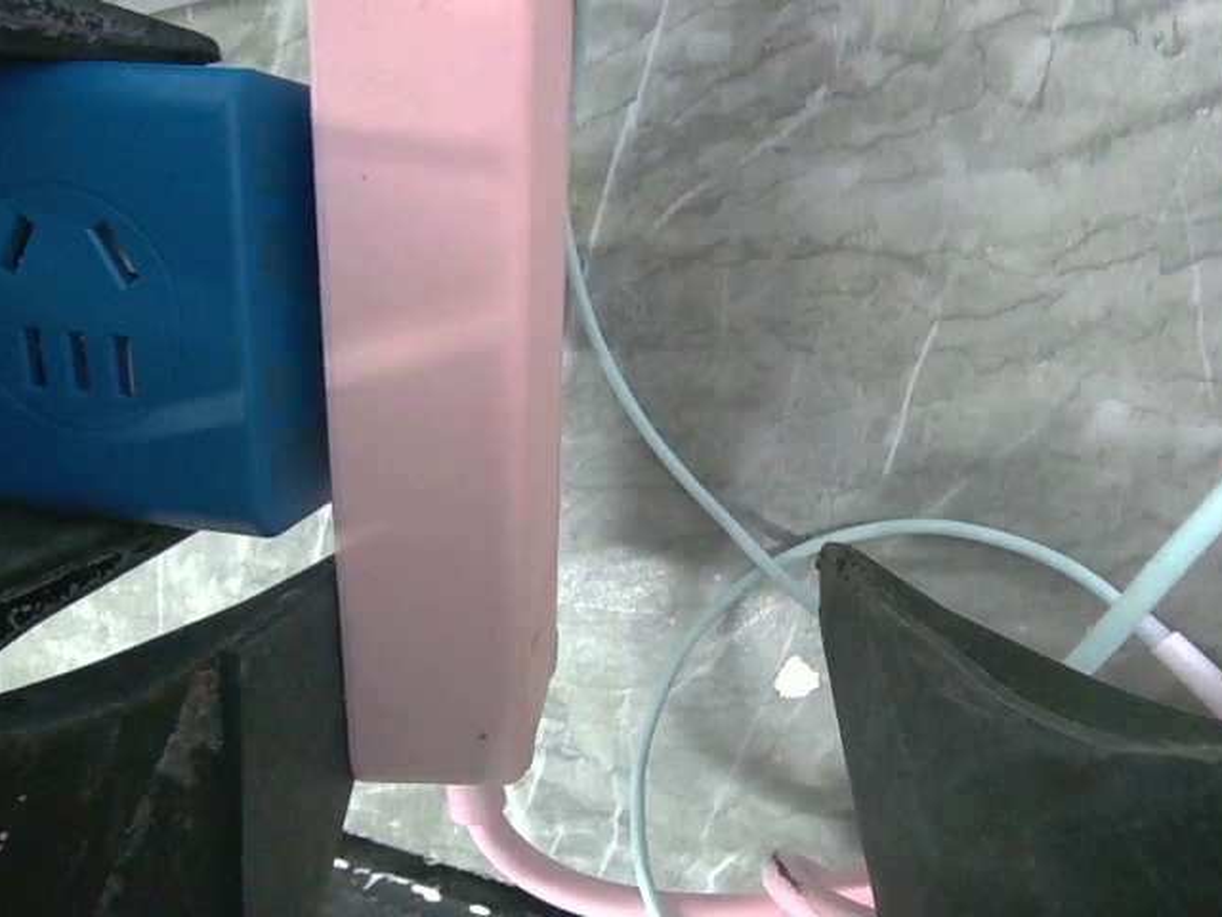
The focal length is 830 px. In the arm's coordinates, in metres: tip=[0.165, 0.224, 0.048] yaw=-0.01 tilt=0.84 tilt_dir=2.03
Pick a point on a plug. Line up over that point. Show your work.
Plug: pixel (67, 201)
Where the gripper would land: (605, 558)
Gap right in the picture ≈ -0.037 m
Gap up in the picture ≈ 0.057 m
Picture right, in the arm's axes = (cos(yaw), sin(yaw)) = (cos(-0.01), sin(-0.01)) = (1.000, -0.010)
Picture up, in the arm's axes = (-sin(yaw), cos(yaw)) = (0.010, 1.000)
Move = gap right × picture right + gap up × picture up = -0.037 × (1.000, -0.010) + 0.057 × (0.010, 1.000) = (-0.036, 0.057) m
Goal = tip + move = (0.165, 0.224) + (-0.036, 0.057) = (0.129, 0.281) m
Distance to move = √((-0.036)² + 0.057²) = 0.067 m
Lined up before moving (within 0.02 m)? 0.067 ≥ 0.02, so no
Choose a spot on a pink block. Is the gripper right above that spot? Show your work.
Pink block: pixel (440, 71)
Where the gripper would land: (605, 558)
Gap right in the picture ≈ 0.009 m, ignoring height (the point only appears left of the landing spot because of the viewpoint)
Gap up in the picture ≈ 0.068 m
Picture right, in the arm's axes = (cos(yaw), sin(yaw)) = (cos(-0.01), sin(-0.01)) = (1.000, -0.010)
Picture up, in the arm's axes = (-sin(yaw), cos(yaw)) = (0.010, 1.000)
Move = gap right × picture right + gap up × picture up = 0.009 × (1.000, -0.010) + 0.068 × (0.010, 1.000) = (0.010, 0.068) m
Goal = tip + move = (0.165, 0.224) + (0.010, 0.068) = (0.175, 0.292) m
Distance to move = √(0.010² + 0.068²) = 0.069 m
Lined up (within 0.02 m)? 0.069 ≥ 0.02, so no
